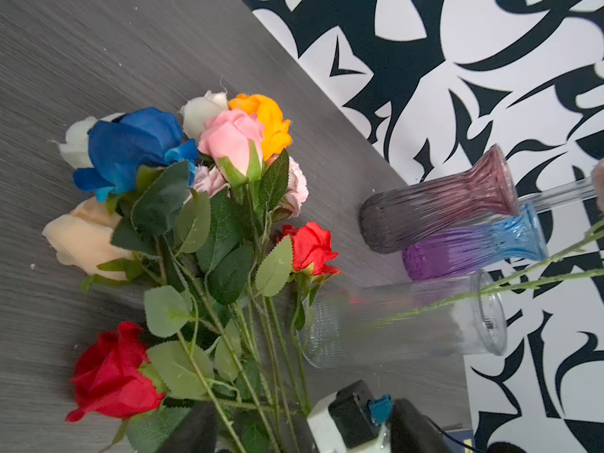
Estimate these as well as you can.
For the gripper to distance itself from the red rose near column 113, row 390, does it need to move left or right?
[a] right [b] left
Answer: a
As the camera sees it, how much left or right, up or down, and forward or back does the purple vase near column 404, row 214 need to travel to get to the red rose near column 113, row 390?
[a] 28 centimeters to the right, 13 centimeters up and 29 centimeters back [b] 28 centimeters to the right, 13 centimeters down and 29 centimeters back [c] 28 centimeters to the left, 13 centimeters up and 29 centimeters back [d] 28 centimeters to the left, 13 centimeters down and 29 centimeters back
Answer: d
